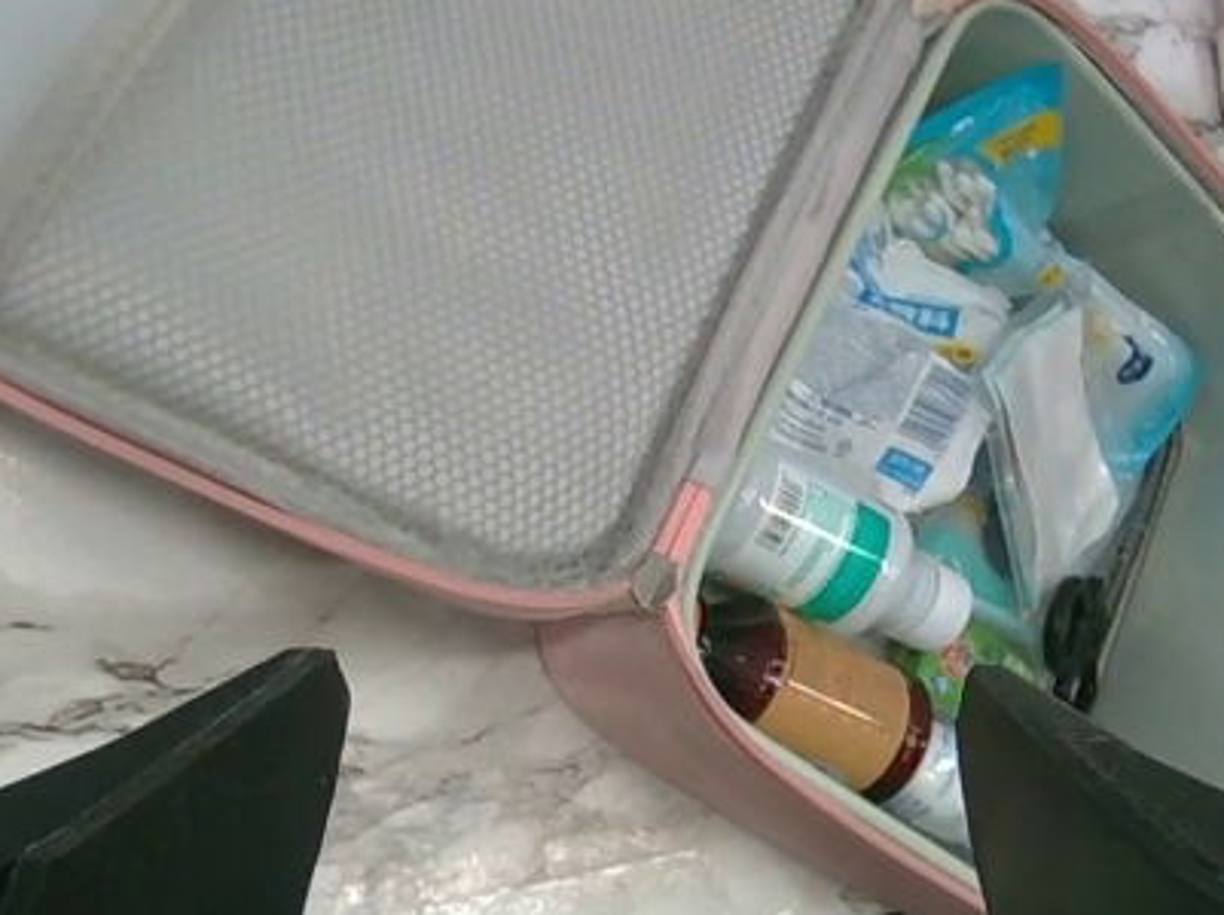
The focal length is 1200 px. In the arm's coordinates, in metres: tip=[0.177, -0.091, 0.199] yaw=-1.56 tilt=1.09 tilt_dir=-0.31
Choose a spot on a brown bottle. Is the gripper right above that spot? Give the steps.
Brown bottle: pixel (847, 712)
Spot straight below the gripper: (281, 695)
Gap right in the image: about 0.145 m
Gap up in the image: about -0.005 m
Image right, in the arm's axes = (cos(yaw), sin(yaw)) = (cos(-1.56), sin(-1.56)) = (0.011, -1.000)
Image up, in the arm's axes = (-sin(yaw), cos(yaw)) = (1.000, 0.011)
Move = gap right * image right + gap up * image up = 0.145 * (0.011, -1.000) + (-0.005) * (1.000, 0.011) = (-0.003, -0.145) m
Target = tip + move = (0.177, -0.091) + (-0.003, -0.145) = (0.174, -0.236) m
Length of the move = sqrt((-0.003)^2 + (-0.145)^2) = 0.145 m
Lined up (within 0.02 m)? 0.145 >= 0.02, so no
